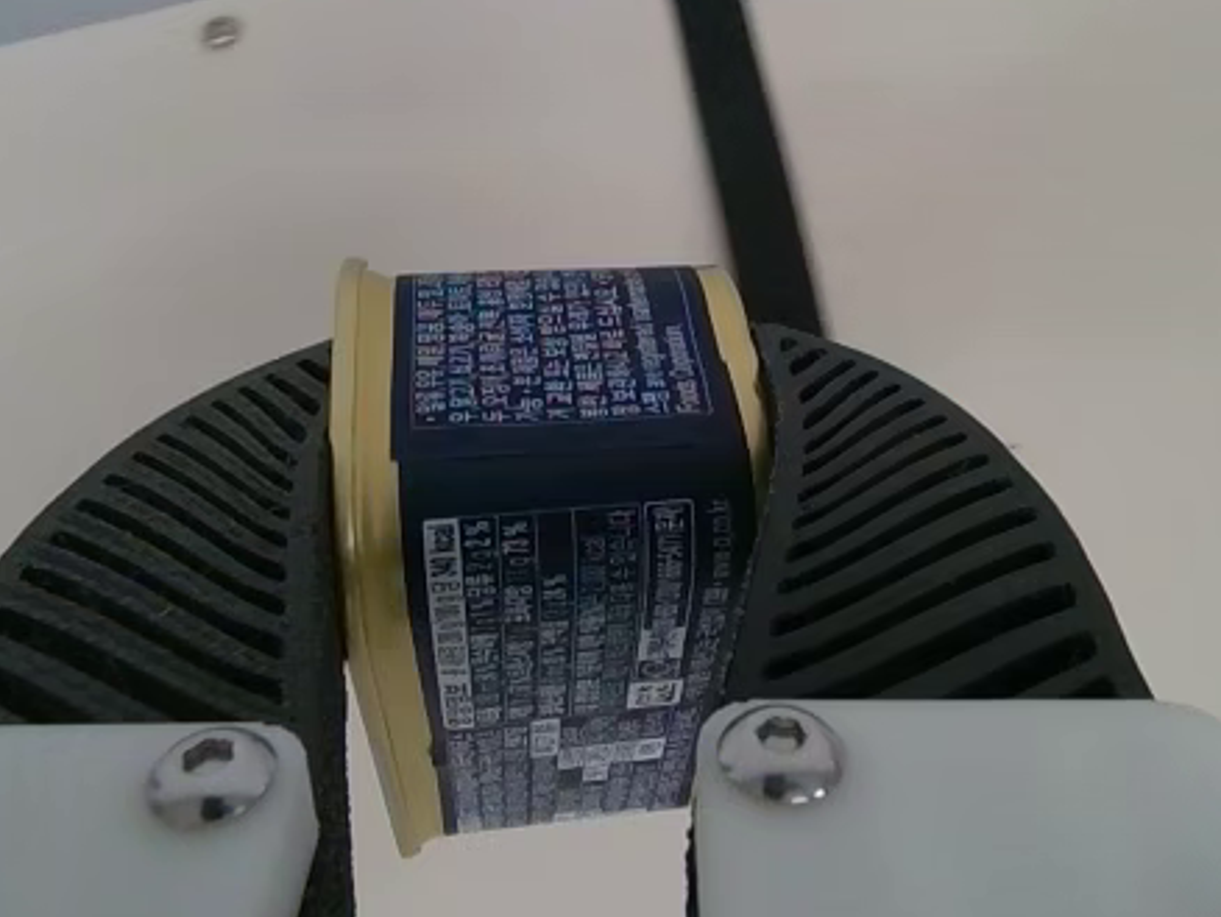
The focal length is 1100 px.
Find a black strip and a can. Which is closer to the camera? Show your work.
Black strip: at (737, 129), depth ≈ 34.3 cm
Can: at (553, 430), depth ≈ 10.7 cm
Compare the depths: 10.7 < 34.3
Closer: can
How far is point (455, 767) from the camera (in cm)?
11.8
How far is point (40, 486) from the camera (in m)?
0.337
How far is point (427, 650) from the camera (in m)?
0.108
